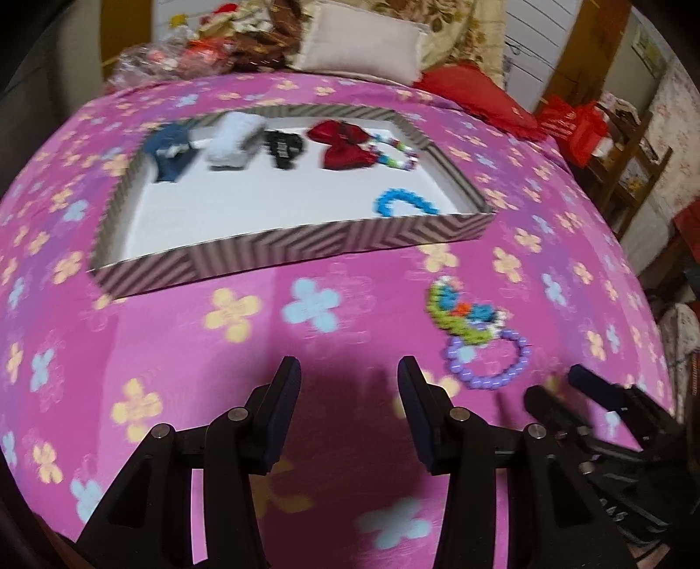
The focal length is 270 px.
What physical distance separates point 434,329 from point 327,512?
0.445ft

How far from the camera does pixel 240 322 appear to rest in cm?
15.7

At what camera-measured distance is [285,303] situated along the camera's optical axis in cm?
17.0

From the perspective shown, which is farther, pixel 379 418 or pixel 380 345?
pixel 380 345

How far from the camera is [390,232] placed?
0.617 ft

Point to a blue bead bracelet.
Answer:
(404,205)

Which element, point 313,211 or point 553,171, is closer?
point 313,211

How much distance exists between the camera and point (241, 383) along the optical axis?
138mm

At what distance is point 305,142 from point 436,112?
1.187 ft

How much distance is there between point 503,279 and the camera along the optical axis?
0.220 meters

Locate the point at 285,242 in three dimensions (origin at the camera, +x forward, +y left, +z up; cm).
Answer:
(16.0, 4.0, 3.1)

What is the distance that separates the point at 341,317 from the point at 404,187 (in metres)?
0.164

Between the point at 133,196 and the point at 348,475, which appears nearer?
the point at 348,475

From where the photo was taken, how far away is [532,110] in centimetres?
84.6

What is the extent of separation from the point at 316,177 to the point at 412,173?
4.43 inches

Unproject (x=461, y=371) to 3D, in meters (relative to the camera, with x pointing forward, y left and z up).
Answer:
(0.159, -0.072, -0.050)

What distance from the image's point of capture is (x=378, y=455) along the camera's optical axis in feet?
0.428

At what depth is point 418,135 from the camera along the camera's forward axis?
28.1 cm
